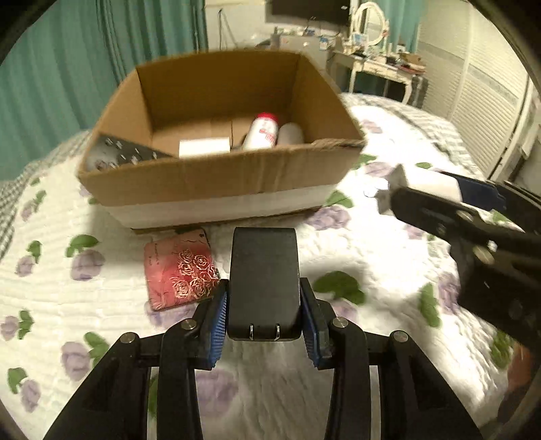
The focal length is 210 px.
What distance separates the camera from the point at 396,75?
1.19m

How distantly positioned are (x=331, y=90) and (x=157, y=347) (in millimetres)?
236

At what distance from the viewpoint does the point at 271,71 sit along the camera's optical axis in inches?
8.51

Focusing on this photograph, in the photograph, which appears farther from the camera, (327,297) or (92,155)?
(327,297)

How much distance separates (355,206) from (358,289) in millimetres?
96

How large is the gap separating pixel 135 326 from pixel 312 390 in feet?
0.52

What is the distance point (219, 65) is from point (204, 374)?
1.057 feet

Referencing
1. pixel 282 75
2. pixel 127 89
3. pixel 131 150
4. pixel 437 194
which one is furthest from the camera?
pixel 282 75

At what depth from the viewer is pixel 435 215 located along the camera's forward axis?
0.235ft

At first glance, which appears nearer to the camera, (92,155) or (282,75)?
(92,155)

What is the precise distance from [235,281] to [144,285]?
11.6 cm

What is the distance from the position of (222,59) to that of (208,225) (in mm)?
207

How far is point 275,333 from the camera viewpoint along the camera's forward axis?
93 mm

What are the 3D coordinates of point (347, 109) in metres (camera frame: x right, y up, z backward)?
(0.073, 0.105, -0.148)

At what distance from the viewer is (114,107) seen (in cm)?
13.6

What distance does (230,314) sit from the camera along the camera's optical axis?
0.321 feet

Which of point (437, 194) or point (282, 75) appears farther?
point (282, 75)

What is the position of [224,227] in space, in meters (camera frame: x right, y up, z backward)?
(-0.038, 0.004, -0.205)

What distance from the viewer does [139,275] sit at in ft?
0.57

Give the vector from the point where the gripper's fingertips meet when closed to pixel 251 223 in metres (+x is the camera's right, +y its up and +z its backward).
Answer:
(-0.011, 0.042, -0.076)

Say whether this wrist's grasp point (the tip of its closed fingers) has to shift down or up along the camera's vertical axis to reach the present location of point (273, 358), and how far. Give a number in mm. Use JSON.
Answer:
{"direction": "down", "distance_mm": 60}

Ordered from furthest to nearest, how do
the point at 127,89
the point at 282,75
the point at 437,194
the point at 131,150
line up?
1. the point at 282,75
2. the point at 127,89
3. the point at 131,150
4. the point at 437,194

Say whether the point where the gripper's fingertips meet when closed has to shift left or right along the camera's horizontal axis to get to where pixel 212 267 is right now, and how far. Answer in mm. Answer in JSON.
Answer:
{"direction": "left", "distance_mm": 45}

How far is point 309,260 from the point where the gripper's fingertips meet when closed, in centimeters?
7.1

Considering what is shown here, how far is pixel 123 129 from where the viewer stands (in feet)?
0.53

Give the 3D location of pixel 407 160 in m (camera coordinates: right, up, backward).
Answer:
(0.226, 0.110, -0.254)

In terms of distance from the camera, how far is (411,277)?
0.17m
